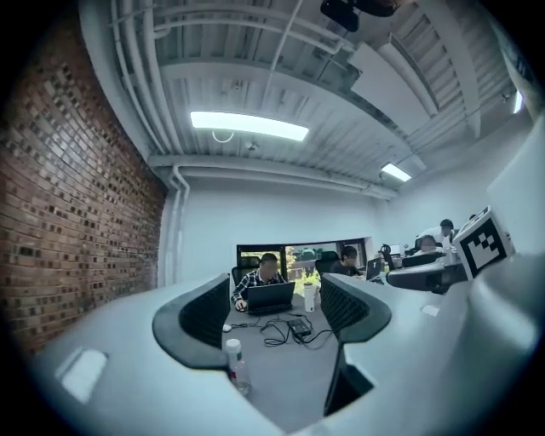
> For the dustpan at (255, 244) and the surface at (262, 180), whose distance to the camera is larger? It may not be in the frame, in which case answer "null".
null
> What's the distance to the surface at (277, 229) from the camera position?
8 feet
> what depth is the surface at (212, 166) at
5 feet
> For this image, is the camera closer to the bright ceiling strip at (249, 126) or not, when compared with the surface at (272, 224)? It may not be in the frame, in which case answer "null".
yes
